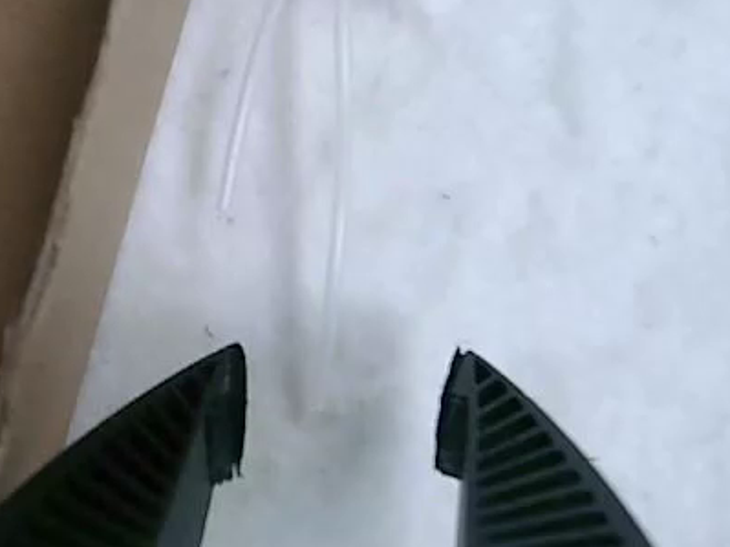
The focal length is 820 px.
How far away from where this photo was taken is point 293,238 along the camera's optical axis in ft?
0.47

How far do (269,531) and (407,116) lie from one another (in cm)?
7.6

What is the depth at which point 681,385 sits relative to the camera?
0.481ft

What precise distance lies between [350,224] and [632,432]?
60 millimetres

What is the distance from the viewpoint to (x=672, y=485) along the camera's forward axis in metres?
0.14

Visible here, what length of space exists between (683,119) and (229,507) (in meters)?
0.10

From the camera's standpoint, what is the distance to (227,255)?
0.14m

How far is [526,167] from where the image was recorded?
148mm

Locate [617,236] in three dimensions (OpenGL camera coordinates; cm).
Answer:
(4.4, 0.6, -14.8)

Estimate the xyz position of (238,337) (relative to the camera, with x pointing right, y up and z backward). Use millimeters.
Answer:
(-22, -11, -141)

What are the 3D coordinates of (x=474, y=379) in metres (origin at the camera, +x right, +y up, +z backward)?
(0.016, -0.016, -0.122)

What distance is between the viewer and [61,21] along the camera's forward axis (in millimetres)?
142

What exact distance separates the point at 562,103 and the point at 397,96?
0.03 metres

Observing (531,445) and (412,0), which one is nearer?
(531,445)

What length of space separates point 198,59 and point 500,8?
5.4 cm

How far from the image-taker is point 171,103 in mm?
144

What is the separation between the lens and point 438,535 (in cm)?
14.2

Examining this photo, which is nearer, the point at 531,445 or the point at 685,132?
the point at 531,445

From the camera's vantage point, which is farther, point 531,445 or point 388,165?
point 388,165

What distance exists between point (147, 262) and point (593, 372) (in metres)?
0.08

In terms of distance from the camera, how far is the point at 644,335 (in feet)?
0.48
